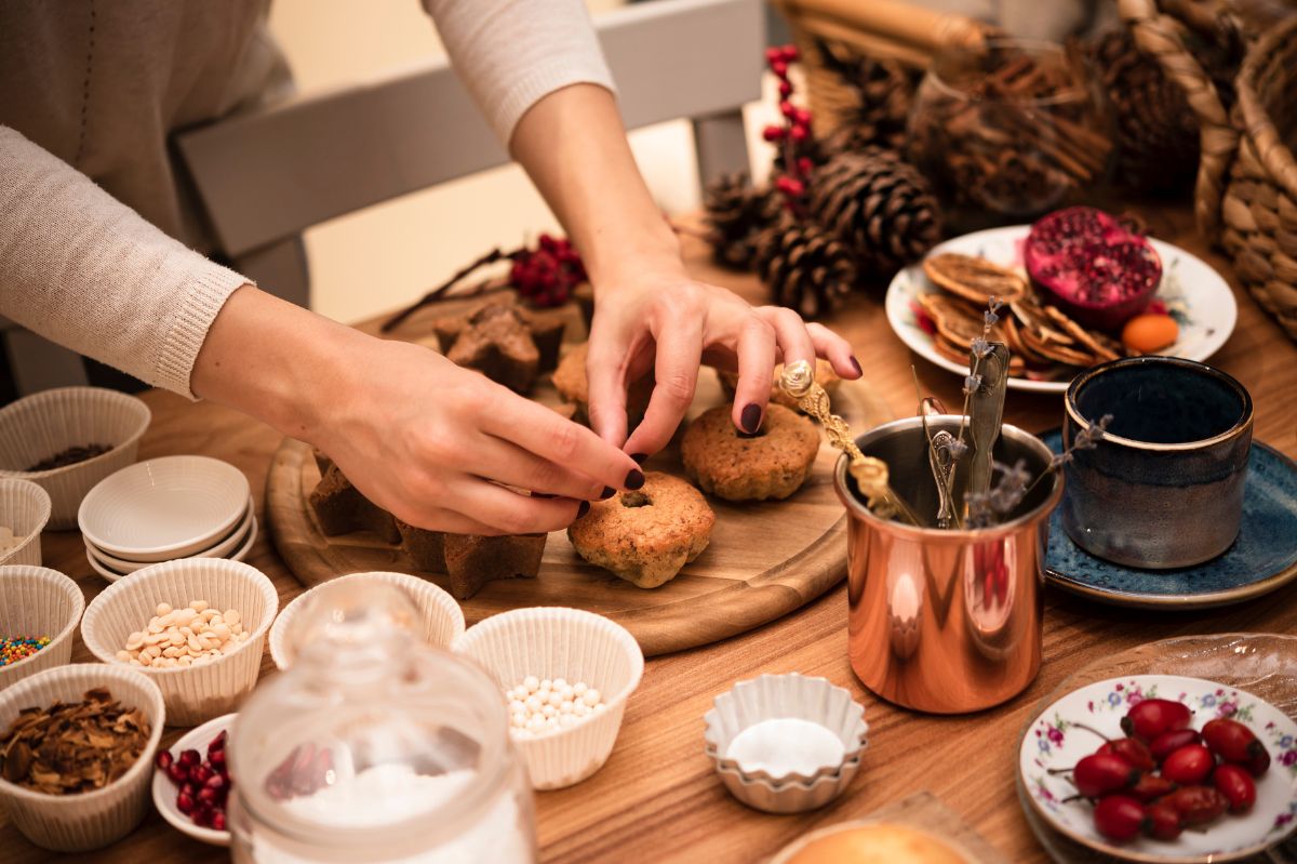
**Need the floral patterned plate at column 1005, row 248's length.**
I'd guess 7.3 in.

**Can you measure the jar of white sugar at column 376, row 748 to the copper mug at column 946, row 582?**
Somewhere around 8.9 in.

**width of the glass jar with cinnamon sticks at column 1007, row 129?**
Somewhere near 4.4 in.

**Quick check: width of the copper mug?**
Just about 3.0 in.

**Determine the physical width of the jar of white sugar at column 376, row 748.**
Close to 4.1 in.

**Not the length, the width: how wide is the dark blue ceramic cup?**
3.5 in or so.

